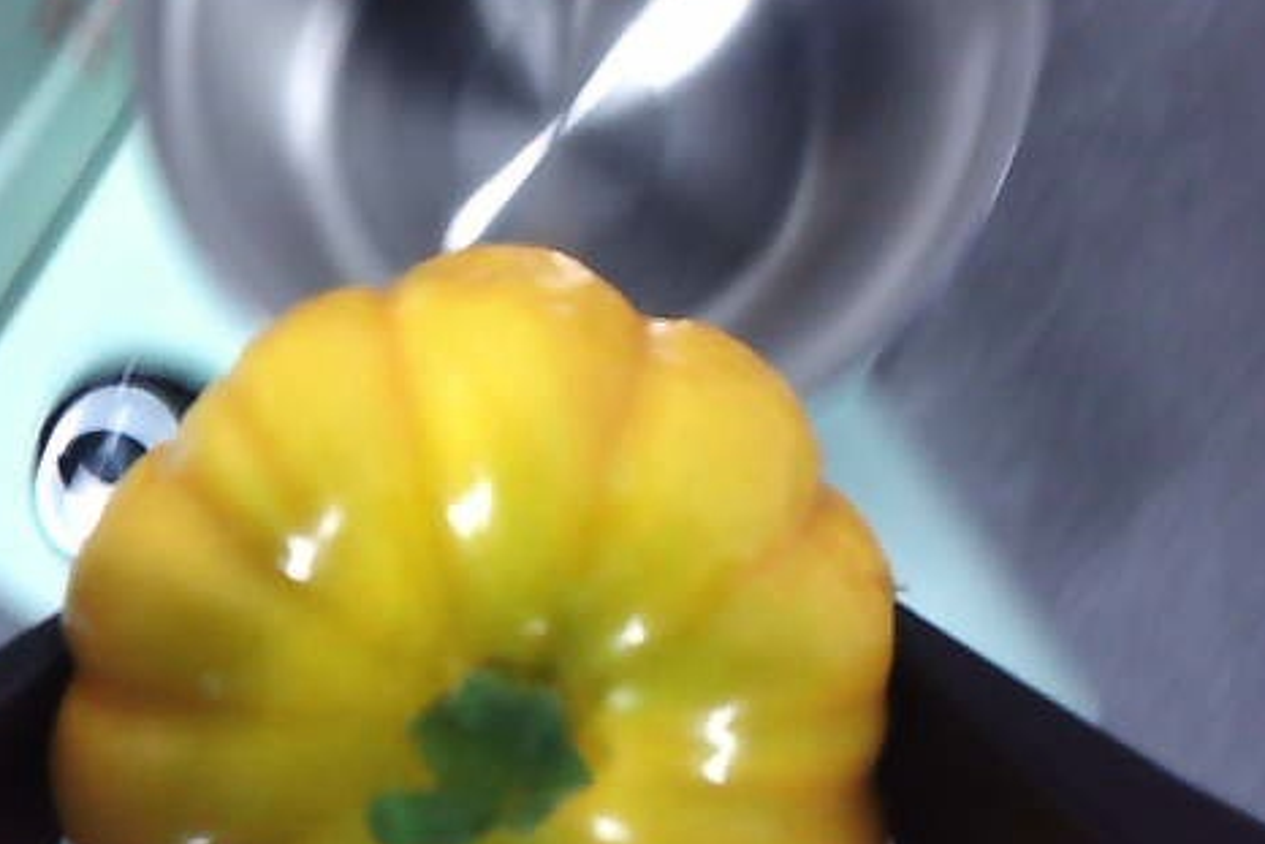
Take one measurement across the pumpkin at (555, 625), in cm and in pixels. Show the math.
Physical span ≈ 6.9 cm
Opposite edges: (66, 625), (891, 625)
Span in pixels = 891 − 66 = 825 px
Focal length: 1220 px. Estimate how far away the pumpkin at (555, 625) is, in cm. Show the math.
Distance from the camera = focal length × physical span / span in pixels = 1220 × 6.9 / 825 = 10.2 cm
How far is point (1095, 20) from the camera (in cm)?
34.8
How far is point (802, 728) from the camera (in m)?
0.096
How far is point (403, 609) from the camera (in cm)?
9.4
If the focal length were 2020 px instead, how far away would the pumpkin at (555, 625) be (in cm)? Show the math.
Distance from the camera = focal length × physical span / span in pixels = 2020 × 6.9 / 825 = 16.9 cm
